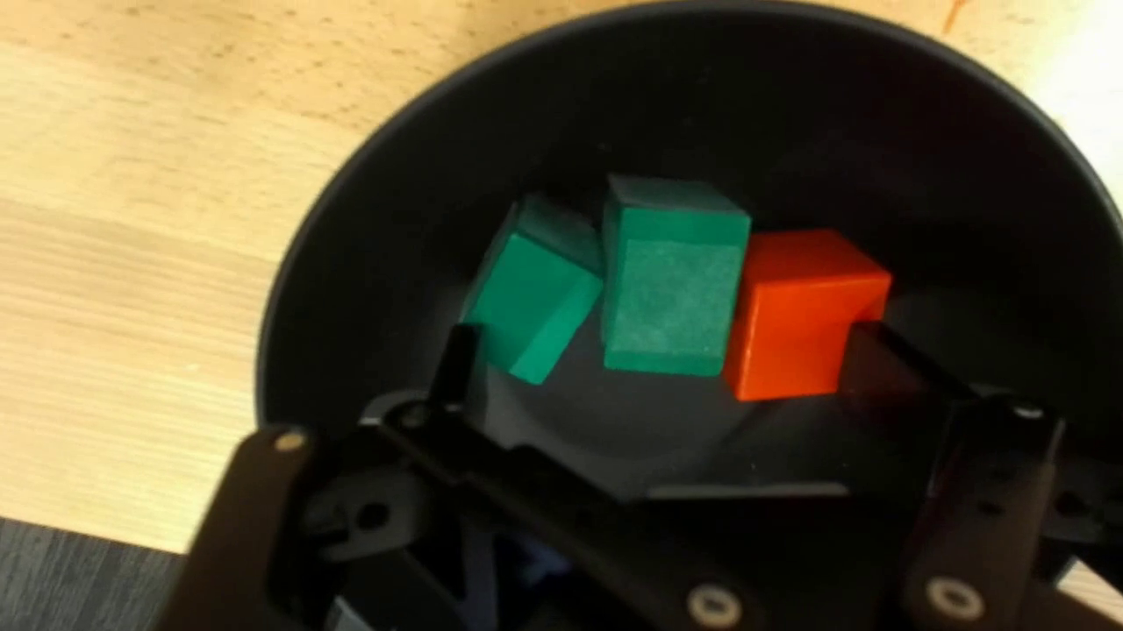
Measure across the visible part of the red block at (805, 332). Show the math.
Real span ≈ 4.4 cm
Edge pixels: (793, 396), (826, 229)
Span in the image = sqrt((826 - 793)^2 + (396 - 229)^2) = 170 px
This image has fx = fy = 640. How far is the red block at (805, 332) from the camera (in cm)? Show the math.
Distance = focal length * real span / span in the image = 640 * 4.4 / 170 = 16.6 cm
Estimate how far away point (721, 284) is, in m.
0.14
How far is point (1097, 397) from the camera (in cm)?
13.0
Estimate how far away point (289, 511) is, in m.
0.09
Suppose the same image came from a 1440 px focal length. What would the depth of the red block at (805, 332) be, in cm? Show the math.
Distance = focal length * real span / span in the image = 1440 * 4.4 / 170 = 37.3 cm
